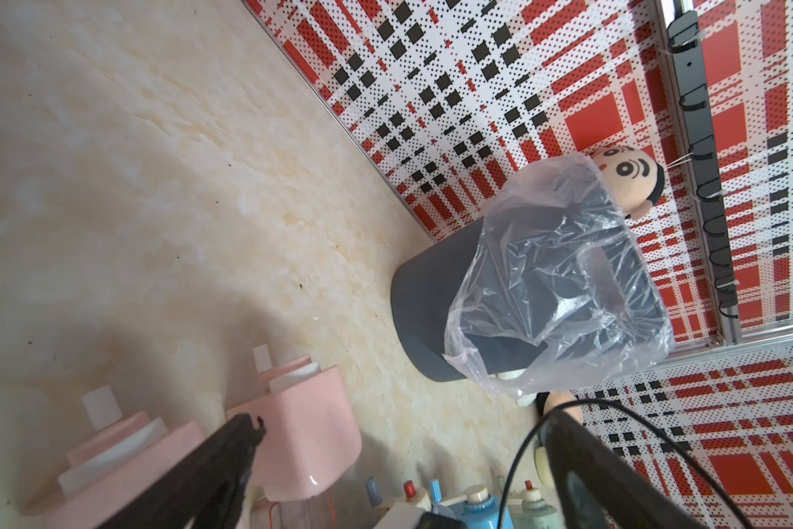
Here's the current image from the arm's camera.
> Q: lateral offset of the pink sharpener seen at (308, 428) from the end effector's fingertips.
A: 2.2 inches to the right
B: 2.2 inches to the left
B
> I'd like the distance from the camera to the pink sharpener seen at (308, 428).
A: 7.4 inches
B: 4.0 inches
A
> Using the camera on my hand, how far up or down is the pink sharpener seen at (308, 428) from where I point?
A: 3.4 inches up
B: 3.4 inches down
B
